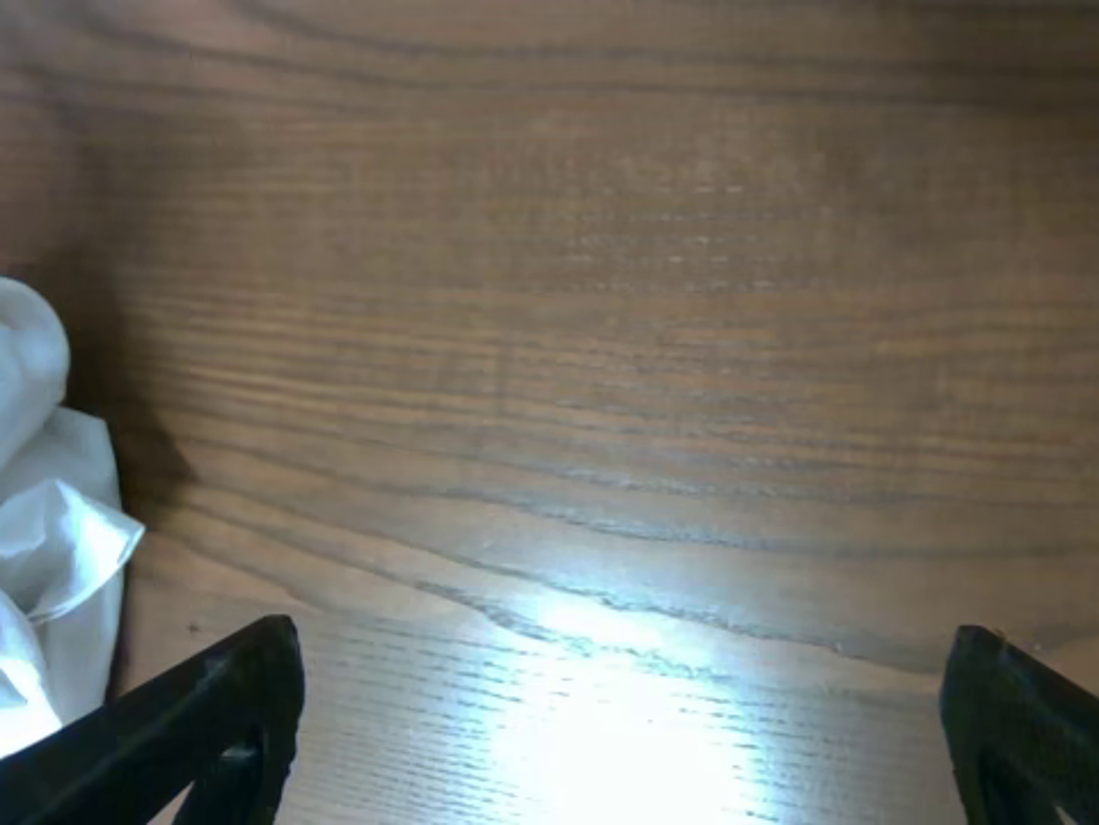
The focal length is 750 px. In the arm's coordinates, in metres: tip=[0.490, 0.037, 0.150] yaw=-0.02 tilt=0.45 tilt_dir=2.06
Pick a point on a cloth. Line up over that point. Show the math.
Cloth: pixel (17, 530)
Where the gripper would land: (733, 497)
Gap right in the image ≈ -0.256 m
Gap up in the image ≈ -0.017 m
Image right, in the arm's axes = (cos(yaw), sin(yaw)) = (cos(-0.02), sin(-0.02)) = (1.000, -0.020)
Image up, in the arm's axes = (-sin(yaw), cos(yaw)) = (0.020, 1.000)
Move = gap right * image right + gap up * image up = -0.256 * (1.000, -0.020) + (-0.017) * (0.020, 1.000) = (-0.256, -0.012) m
New position = tip + move = (0.490, 0.037) + (-0.256, -0.012) = (0.234, 0.025) m
Distance to move = sqrt((-0.256)^2 + (-0.012)^2) = 0.256 m
Lined up before moving (within 0.02 m)? 0.256 >= 0.02, so no
